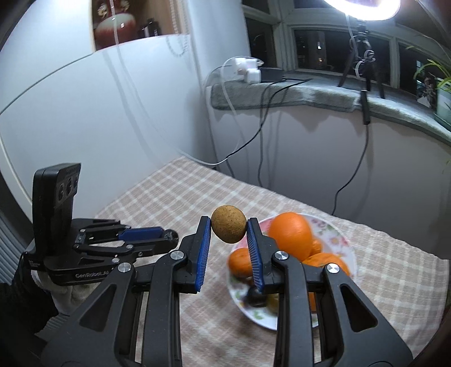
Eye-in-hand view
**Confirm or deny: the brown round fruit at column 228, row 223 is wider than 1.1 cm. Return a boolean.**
True

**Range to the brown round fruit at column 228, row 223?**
0.112 m.

